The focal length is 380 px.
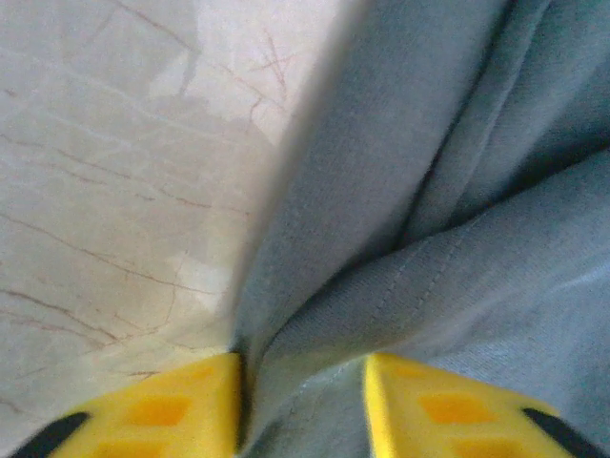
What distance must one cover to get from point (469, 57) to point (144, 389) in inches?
3.51

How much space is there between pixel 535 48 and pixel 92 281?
9.5 centimetres

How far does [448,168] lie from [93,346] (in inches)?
3.12

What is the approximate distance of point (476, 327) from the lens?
0.329 feet

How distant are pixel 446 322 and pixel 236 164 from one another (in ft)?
0.190

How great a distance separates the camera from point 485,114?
0.076m

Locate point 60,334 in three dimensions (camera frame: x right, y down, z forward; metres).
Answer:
(-0.043, 0.019, 0.067)

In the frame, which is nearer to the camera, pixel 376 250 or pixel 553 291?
pixel 376 250

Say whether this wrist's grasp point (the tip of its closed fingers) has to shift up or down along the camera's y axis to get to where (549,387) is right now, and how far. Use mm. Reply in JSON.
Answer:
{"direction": "down", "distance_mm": 22}

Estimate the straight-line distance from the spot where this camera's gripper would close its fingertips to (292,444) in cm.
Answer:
2.1

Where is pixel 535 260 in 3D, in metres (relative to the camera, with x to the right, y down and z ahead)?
(0.052, 0.007, 0.082)

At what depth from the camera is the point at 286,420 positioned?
91 millimetres

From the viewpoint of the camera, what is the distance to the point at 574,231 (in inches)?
3.25

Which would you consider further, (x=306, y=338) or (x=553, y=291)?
(x=553, y=291)

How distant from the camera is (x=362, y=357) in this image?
0.087 metres

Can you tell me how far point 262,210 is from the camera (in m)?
0.072

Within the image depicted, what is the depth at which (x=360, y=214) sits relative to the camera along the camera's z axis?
0.075m

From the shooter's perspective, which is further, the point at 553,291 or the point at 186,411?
the point at 553,291

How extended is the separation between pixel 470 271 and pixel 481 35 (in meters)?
0.047

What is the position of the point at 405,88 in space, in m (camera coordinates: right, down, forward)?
(0.019, -0.026, 0.068)

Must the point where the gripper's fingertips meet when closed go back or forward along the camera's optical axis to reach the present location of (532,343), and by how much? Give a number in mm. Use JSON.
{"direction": "forward", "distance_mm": 22}

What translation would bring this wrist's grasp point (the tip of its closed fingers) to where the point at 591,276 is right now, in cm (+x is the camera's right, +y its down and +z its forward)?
(8.5, -2.2, 1.6)

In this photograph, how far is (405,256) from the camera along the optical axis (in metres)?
0.081

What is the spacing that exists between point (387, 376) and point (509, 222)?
0.140 feet

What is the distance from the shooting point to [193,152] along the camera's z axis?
6.1 centimetres
